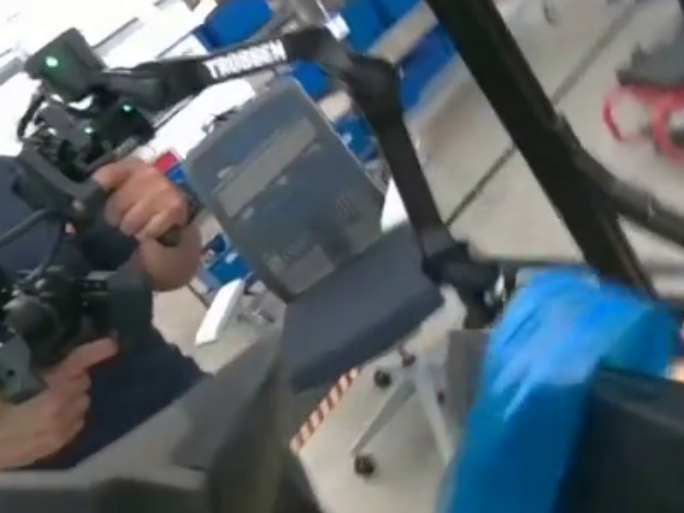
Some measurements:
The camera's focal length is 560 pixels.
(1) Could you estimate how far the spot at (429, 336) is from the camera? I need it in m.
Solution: 1.97 m
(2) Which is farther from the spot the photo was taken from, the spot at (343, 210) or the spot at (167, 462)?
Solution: the spot at (343, 210)
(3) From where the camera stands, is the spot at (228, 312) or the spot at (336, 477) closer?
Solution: the spot at (228, 312)
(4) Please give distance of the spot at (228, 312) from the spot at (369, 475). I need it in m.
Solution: 0.73 m
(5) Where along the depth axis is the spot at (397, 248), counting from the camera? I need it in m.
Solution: 1.71 m
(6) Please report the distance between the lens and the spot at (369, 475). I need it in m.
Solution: 1.81 m
